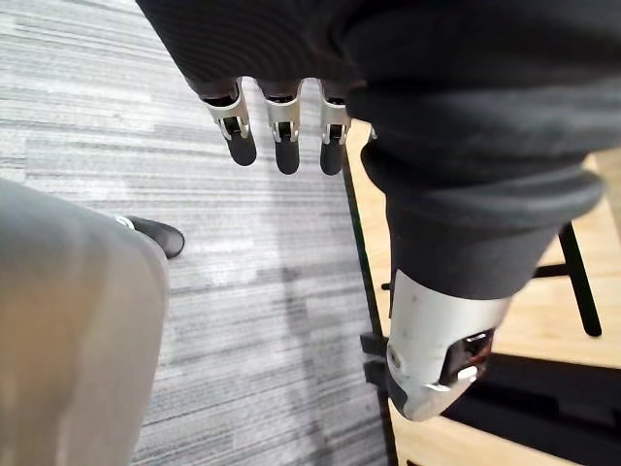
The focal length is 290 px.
In camera coordinates, pixel [73, 25] has a depth of 58.1 centimetres.
The range from the camera to the grey floor at [195, 146] is 63.0 centimetres.
In terms of distance to the camera, between pixel [590, 362] and pixel [394, 173] the larger belongs to pixel [590, 362].
Pixel [440, 262] has a depth from the camera of 7.2 centimetres.
Measured from the camera, the farther of pixel [529, 273] and pixel [212, 215] is pixel [212, 215].
In camera coordinates, pixel [22, 160] has a depth of 49.5 centimetres.
